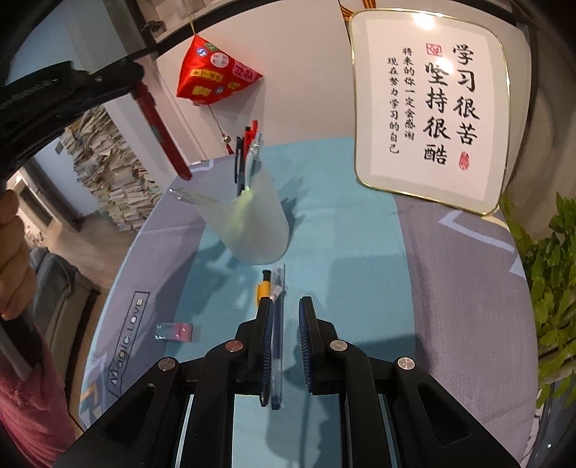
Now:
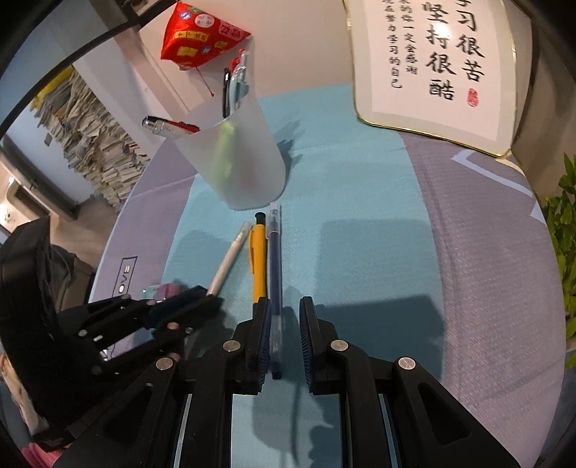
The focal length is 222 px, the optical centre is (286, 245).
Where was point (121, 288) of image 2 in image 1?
[133, 319]
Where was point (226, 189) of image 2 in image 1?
[237, 248]
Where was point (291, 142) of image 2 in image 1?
[294, 201]
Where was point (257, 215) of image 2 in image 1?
[264, 272]
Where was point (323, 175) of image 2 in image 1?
[322, 238]
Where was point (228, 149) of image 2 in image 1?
[242, 219]
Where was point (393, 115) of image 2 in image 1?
[389, 179]
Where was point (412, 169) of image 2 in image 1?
[401, 233]
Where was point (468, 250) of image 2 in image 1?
[443, 308]
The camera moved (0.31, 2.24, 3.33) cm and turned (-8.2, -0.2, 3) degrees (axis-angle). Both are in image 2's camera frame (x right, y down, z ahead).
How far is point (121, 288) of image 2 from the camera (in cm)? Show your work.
Match in image 1: (133, 319)
Lens distortion: too large to triangulate
Depth ≈ 22.2 cm
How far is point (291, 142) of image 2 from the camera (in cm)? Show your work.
Match in image 1: (294, 201)
Lens distortion: too large to triangulate
Depth ≈ 23.9 cm
